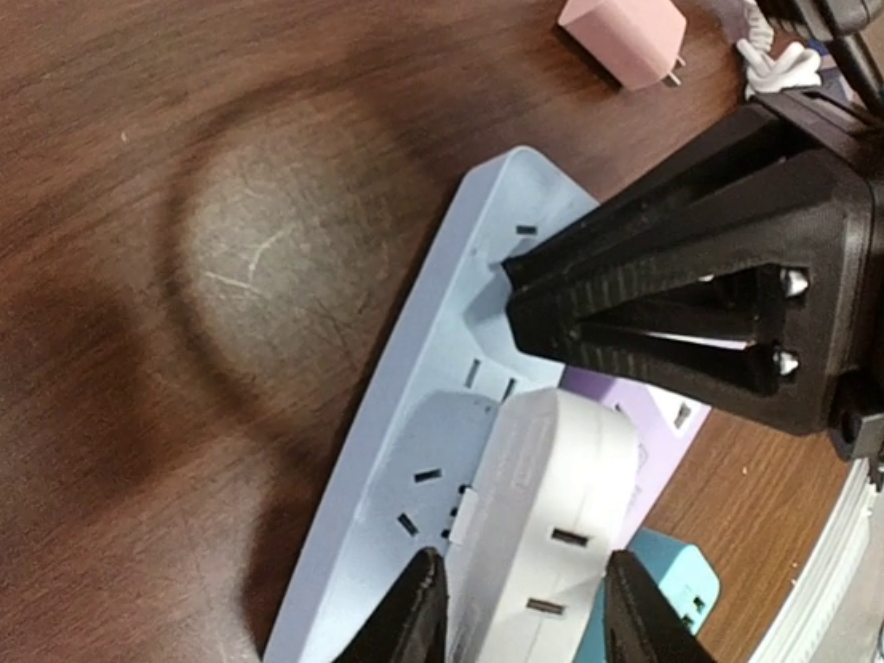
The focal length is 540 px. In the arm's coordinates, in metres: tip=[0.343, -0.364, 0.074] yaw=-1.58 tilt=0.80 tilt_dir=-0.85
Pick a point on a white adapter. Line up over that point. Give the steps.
White adapter: at (541, 515)
Where the gripper would land: (525, 574)
Offset right in the image ≈ -0.001 m
Offset up in the image ≈ 0.015 m
Image right, in the arm's axes = (cos(yaw), sin(yaw)) = (cos(-1.58), sin(-1.58)) = (-0.009, -1.000)
Image up, in the arm's axes = (-sin(yaw), cos(yaw)) = (1.000, -0.009)
Move = offset right · image right + offset up · image up = -0.001 · (-0.009, -1.000) + 0.015 · (1.000, -0.009) = (0.015, 0.001) m
Target = tip + move = (0.343, -0.364) + (0.015, 0.001) = (0.358, -0.363) m
Distance to move = √(0.015² + 0.001²) = 0.015 m
Lined up to begin with (within 0.02 m)? 0.015 < 0.02, so yes
